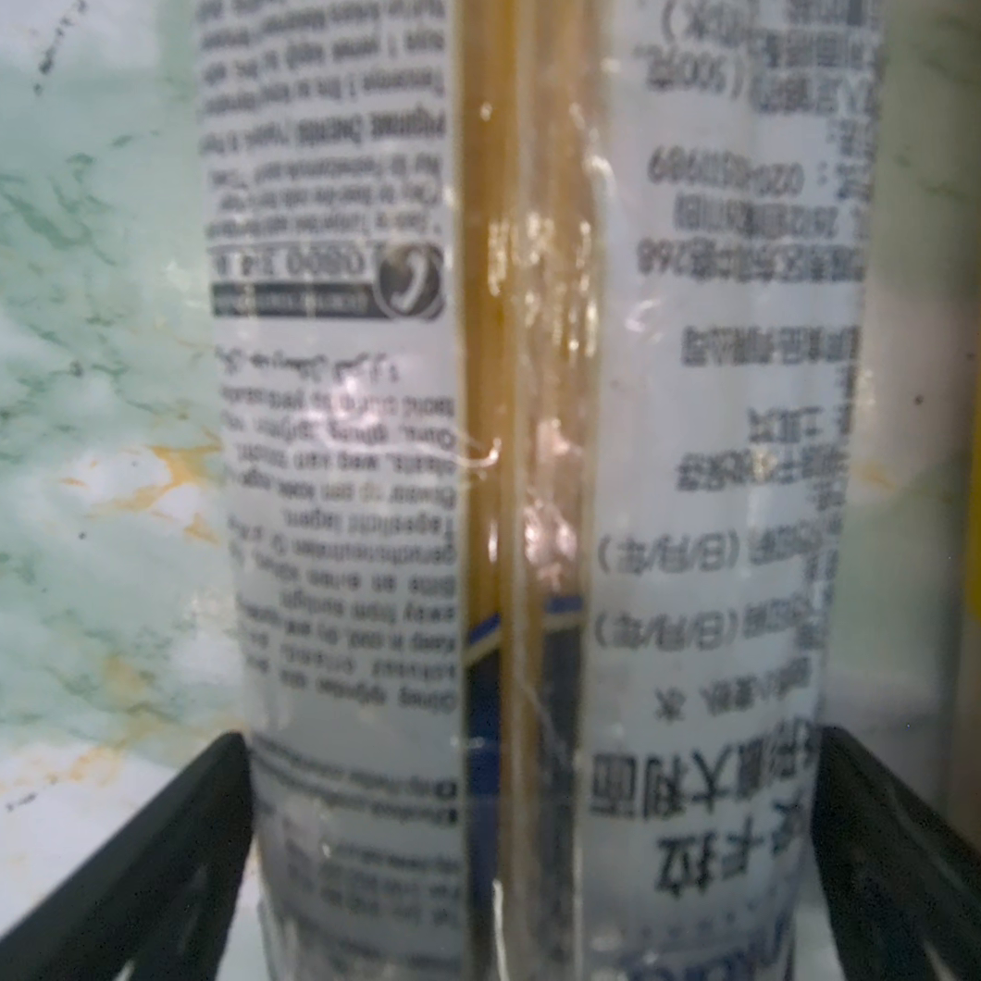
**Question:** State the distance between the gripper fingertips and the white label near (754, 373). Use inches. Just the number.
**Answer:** 2.7

